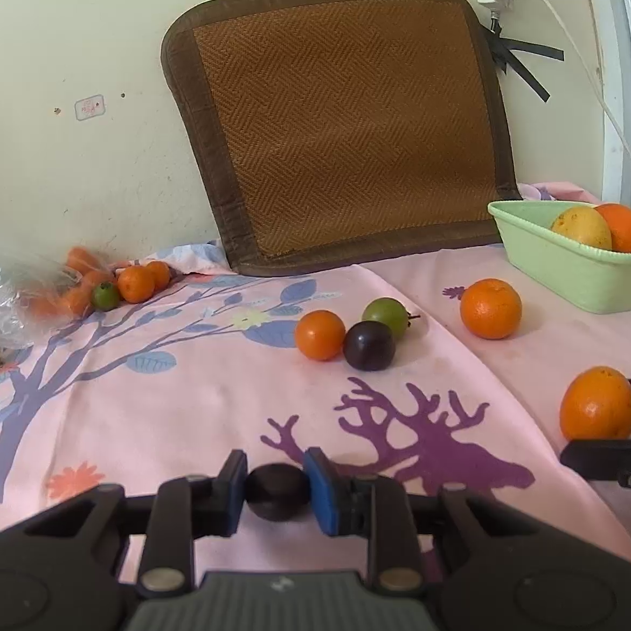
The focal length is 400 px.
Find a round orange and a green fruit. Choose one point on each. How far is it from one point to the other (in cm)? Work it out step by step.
Round orange: at (491, 308), depth ≈ 21.4 cm
Green fruit: at (386, 310), depth ≈ 22.9 cm
Gap in the image plane ≈ 6.3 cm
Depth gap = 22.9 - 21.4 = 1.5 cm
Total distance = √(gap in the image plane² + depth gap²) = √(6.3² + 1.5²) = 6.5 cm
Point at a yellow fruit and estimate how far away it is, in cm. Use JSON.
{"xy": [581, 223], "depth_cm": 23.9}
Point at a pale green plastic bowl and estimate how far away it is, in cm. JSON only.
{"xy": [599, 281], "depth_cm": 21.1}
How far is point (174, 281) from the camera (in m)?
0.424
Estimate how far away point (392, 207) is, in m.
0.429
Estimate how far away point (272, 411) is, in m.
0.204
